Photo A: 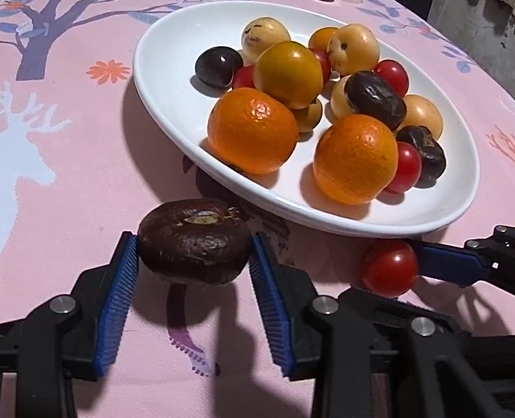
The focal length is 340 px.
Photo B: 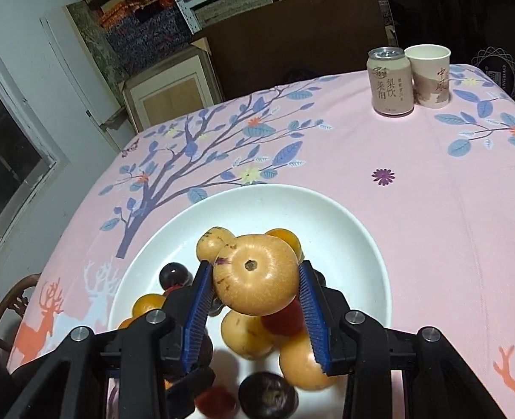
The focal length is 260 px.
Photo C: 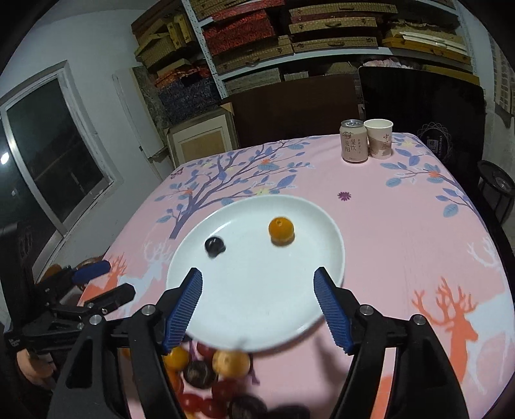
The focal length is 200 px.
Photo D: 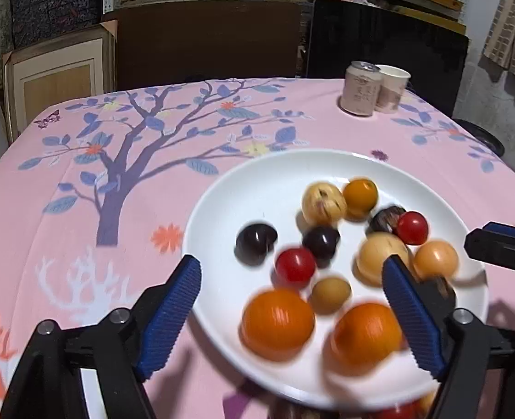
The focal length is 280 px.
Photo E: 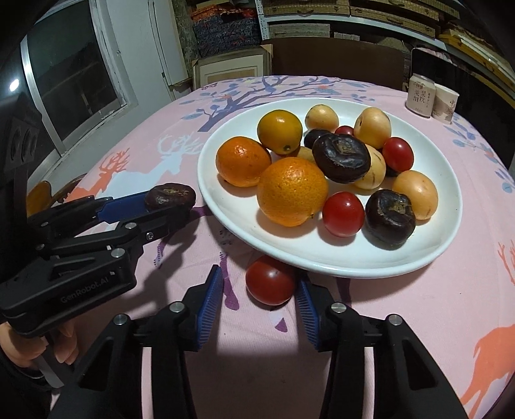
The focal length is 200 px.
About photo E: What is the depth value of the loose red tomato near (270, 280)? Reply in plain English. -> That's 10.4 cm.
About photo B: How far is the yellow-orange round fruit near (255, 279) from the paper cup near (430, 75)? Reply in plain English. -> 35.5 cm
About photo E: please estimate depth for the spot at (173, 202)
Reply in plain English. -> About 13.6 cm.
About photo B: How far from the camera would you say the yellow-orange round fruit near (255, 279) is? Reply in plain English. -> Close to 11.0 cm.
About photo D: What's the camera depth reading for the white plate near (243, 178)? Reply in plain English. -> Somewhere near 26.8 cm.
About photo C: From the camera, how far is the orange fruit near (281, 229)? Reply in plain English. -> 27.7 cm.
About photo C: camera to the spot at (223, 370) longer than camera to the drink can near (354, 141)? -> no
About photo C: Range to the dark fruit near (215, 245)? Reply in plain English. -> It's roughly 30.3 cm from the lens.
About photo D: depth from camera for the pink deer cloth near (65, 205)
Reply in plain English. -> About 26.3 cm from the camera.
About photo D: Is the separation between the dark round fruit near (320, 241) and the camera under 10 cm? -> no
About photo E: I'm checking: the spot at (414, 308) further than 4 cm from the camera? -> yes
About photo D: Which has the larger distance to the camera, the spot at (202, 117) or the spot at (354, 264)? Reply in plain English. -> The spot at (202, 117) is the farther one.
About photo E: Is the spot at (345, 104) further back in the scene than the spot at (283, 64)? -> no
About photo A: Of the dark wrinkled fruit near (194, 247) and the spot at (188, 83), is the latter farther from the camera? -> yes
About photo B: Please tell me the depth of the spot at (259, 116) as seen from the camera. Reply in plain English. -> Maybe 45.1 cm.
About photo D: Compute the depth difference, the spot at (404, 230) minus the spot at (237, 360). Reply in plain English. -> Approximately 6.8 cm.
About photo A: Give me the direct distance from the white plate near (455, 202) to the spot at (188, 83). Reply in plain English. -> Roughly 18.8 cm in a straight line.
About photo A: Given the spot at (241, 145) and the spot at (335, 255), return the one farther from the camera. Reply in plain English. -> It would be the spot at (335, 255).
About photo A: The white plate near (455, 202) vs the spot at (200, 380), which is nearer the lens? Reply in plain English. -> The spot at (200, 380) is the nearer one.
